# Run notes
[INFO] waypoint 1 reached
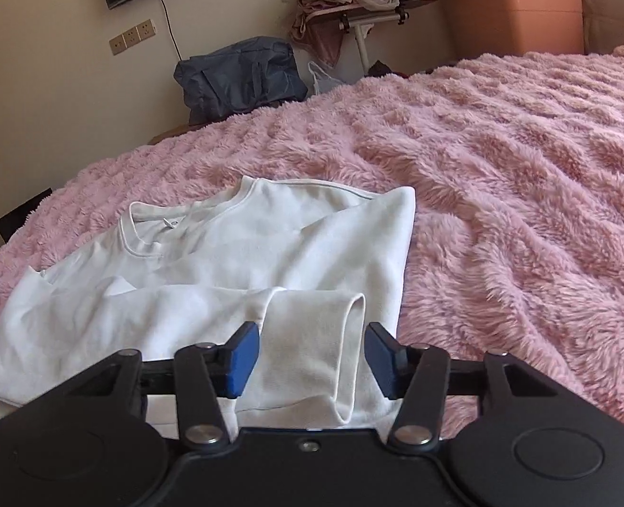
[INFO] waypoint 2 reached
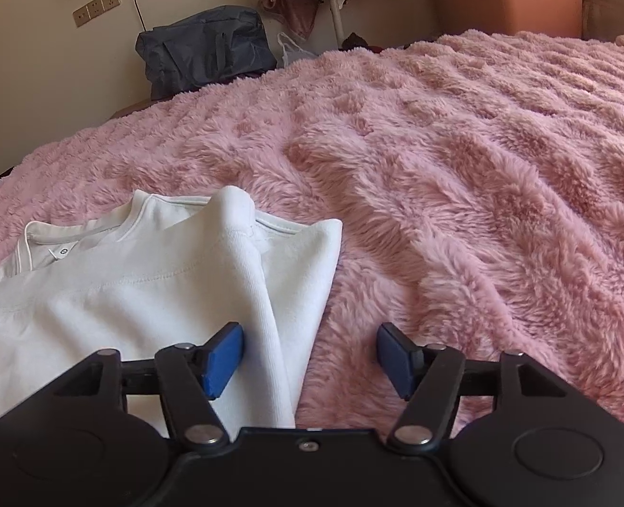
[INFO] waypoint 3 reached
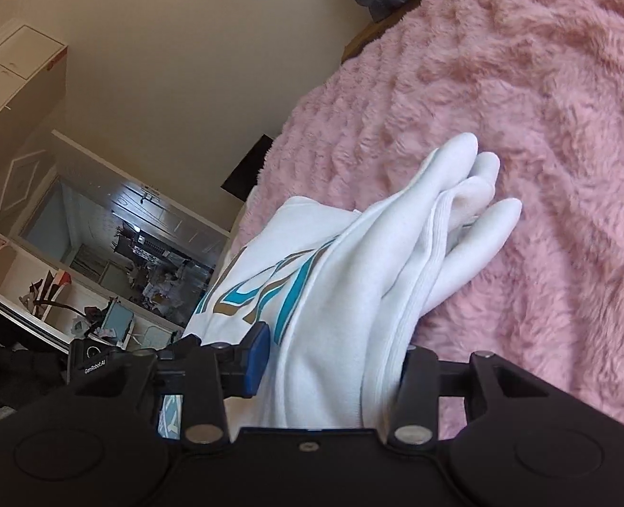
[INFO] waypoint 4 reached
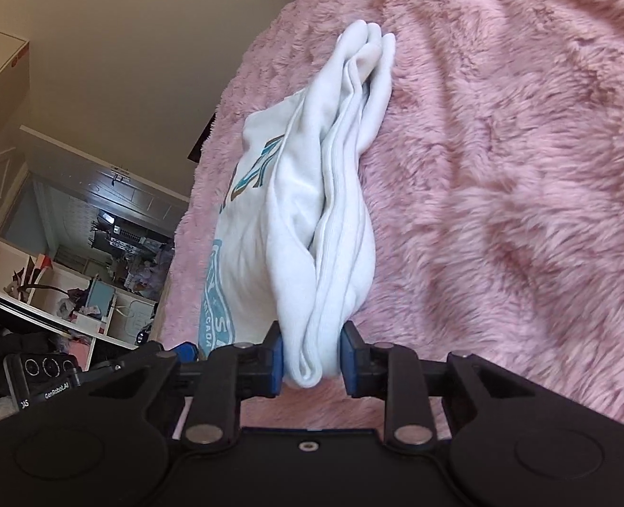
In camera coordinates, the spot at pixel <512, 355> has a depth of 0.1 meters.
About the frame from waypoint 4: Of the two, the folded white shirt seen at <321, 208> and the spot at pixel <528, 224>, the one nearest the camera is the spot at pixel <528, 224>.
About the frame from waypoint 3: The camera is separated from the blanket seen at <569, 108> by 0.2 meters.
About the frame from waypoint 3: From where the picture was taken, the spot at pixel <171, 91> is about 2.0 meters away.
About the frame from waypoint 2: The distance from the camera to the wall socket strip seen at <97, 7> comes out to 1.1 meters.
